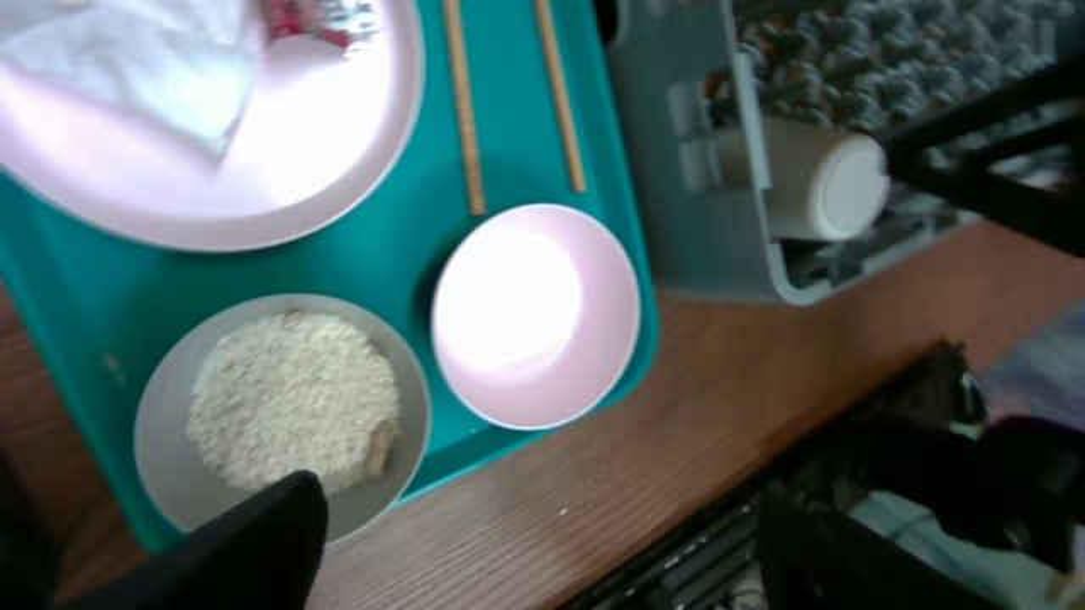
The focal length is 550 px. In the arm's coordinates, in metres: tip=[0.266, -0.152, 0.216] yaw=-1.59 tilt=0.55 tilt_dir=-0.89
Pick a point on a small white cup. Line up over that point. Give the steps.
Small white cup: at (826, 197)
Spot straight below the gripper: (373, 332)
Error right in the picture ≈ 0.219 m
Error up in the picture ≈ 0.070 m
Picture right, in the arm's axes = (cos(yaw), sin(yaw)) = (cos(-1.59), sin(-1.59)) = (-0.019, -1.000)
Picture up, in the arm's axes = (-sin(yaw), cos(yaw)) = (1.000, -0.019)
Move = error right × picture right + error up × picture up = 0.219 × (-0.019, -1.000) + 0.070 × (1.000, -0.019) = (0.066, -0.220) m
Goal = tip + move = (0.266, -0.152) + (0.066, -0.220) = (0.332, -0.372) m
Distance to move = √(0.066² + (-0.220)²) = 0.230 m
Lined up before moving (within 0.02 m)? 0.230 ≥ 0.02, so no
